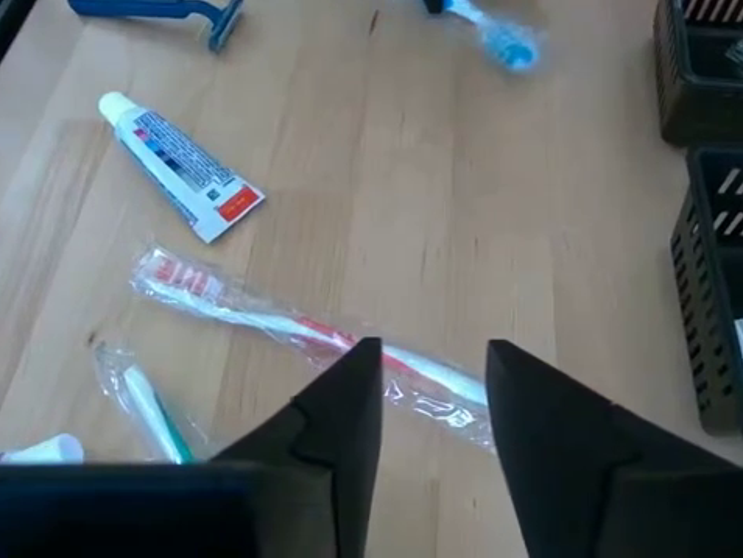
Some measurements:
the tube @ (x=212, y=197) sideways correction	Left by 9.9 cm
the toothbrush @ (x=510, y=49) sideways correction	Right by 5.6 cm
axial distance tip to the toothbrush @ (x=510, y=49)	21.7 cm
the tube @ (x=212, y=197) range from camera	24.7 cm
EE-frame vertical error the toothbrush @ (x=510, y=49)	Up by 7.5 cm
